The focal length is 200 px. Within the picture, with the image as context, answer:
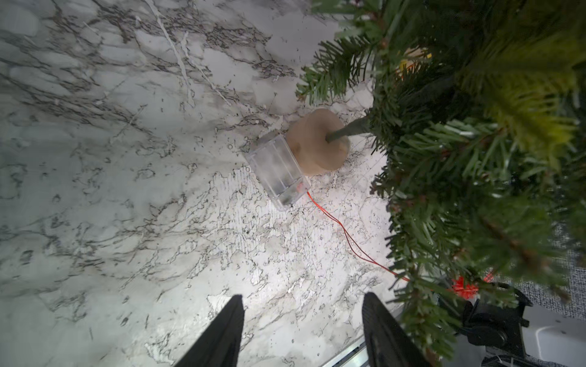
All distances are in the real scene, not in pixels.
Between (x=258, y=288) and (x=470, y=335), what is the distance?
0.417 meters

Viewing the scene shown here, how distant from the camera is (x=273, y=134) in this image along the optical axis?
10.46 inches

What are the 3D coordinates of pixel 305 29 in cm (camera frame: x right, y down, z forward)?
(1.0, -22.3, 30.9)

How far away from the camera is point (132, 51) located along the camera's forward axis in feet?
0.615

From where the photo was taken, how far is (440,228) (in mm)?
103

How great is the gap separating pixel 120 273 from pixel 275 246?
0.482ft

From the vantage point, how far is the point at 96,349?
159 mm

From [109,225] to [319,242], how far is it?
0.749 ft

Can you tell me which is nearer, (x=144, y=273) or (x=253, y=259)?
(x=144, y=273)

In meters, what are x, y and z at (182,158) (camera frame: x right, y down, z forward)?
(-0.116, -0.026, 0.204)

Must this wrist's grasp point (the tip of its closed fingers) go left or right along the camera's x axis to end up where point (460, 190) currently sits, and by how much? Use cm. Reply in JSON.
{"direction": "right", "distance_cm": 8.2}

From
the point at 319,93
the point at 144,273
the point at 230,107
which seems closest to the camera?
the point at 319,93

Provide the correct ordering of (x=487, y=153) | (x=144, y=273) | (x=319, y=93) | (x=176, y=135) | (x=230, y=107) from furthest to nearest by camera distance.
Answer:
(x=230, y=107)
(x=176, y=135)
(x=144, y=273)
(x=319, y=93)
(x=487, y=153)

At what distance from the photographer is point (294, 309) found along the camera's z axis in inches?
10.34

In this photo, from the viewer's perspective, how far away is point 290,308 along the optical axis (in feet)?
0.850

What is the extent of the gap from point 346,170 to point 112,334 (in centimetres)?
31.8

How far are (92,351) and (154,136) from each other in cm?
16.8

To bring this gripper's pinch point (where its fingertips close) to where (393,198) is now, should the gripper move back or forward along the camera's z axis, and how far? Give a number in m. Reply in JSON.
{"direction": "forward", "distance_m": 0.024}

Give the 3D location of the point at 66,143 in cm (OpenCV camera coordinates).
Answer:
(-18.1, -3.2, 15.9)

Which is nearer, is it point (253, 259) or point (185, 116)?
point (185, 116)

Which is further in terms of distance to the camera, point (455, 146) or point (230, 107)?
point (230, 107)

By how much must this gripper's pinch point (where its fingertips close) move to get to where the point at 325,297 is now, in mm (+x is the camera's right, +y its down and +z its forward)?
(38, 97, 198)

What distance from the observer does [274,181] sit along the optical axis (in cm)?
24.7

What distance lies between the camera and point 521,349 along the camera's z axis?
1.079 ft

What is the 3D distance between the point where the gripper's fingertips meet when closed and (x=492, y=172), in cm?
11.2

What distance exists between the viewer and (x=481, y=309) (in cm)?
36.2

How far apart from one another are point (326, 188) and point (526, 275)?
24.5 cm
